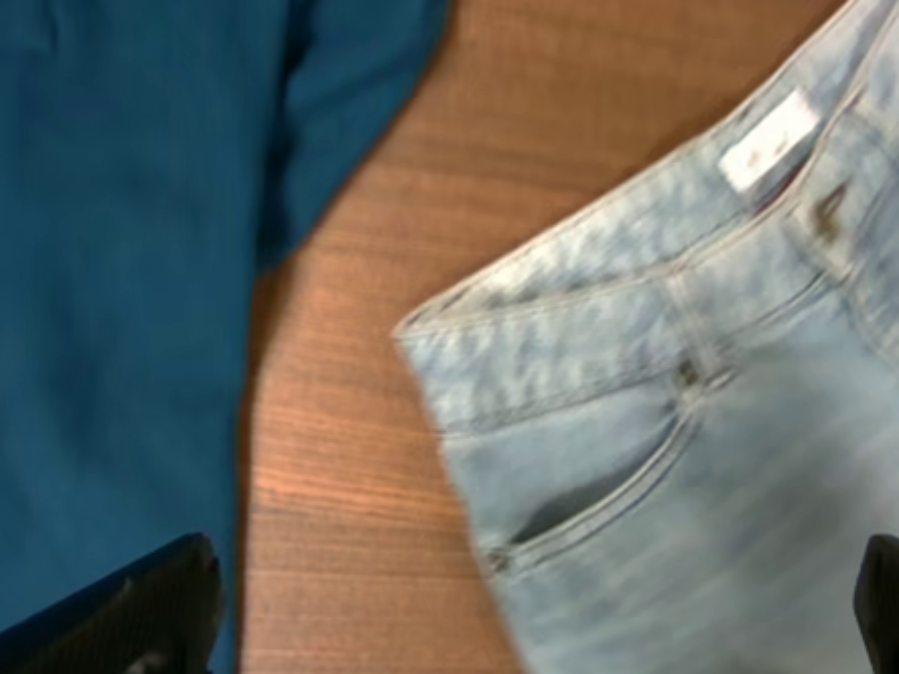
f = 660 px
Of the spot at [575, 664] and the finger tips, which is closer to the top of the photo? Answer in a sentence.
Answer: The finger tips are nearer the top of the photo than the spot at [575, 664].
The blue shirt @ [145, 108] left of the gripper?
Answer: Yes.
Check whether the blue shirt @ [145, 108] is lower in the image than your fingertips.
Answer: No.
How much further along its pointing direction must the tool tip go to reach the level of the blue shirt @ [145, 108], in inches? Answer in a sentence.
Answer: The forward distance from the fingertips along the tool axis to the blue shirt @ [145, 108] is 5.9 in.
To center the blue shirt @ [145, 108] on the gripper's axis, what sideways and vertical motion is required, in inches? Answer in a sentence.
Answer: The in-plane displacement from the gripper axis to the blue shirt @ [145, 108] amounts to 5.0 in left and 1.8 in up.
